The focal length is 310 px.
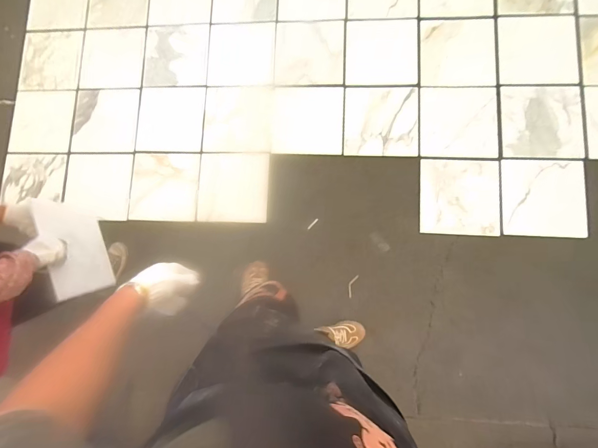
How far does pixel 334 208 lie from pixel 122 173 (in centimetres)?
93.1

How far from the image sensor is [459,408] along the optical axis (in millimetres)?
1208

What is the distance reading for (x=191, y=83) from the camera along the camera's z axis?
1377mm

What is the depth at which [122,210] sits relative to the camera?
4.368ft

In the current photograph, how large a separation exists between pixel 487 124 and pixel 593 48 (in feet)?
1.421

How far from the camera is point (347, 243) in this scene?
1310mm

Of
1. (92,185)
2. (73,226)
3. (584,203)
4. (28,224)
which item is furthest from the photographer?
(92,185)

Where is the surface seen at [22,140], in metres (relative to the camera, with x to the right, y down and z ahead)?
(-1.212, -0.364, 1.367)

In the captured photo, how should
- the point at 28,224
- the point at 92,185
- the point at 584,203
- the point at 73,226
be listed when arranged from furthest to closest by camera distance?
the point at 92,185 > the point at 584,203 > the point at 73,226 > the point at 28,224

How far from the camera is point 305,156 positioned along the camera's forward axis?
1305 millimetres

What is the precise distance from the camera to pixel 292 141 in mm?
1366

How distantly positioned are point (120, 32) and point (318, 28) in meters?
0.899

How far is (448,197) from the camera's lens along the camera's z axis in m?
1.231

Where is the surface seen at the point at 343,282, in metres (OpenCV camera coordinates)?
(0.185, 0.245, 1.305)

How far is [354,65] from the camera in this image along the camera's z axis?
1.309m

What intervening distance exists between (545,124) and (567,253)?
533 millimetres

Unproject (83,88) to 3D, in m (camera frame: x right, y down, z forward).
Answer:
(-0.969, -0.608, 1.402)

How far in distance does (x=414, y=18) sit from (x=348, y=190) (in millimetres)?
758

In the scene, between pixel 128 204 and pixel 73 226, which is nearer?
pixel 73 226

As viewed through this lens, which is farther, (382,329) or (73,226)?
(382,329)

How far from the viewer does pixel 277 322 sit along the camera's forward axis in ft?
1.759

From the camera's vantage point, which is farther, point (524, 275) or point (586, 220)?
point (524, 275)

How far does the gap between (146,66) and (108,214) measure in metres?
0.676
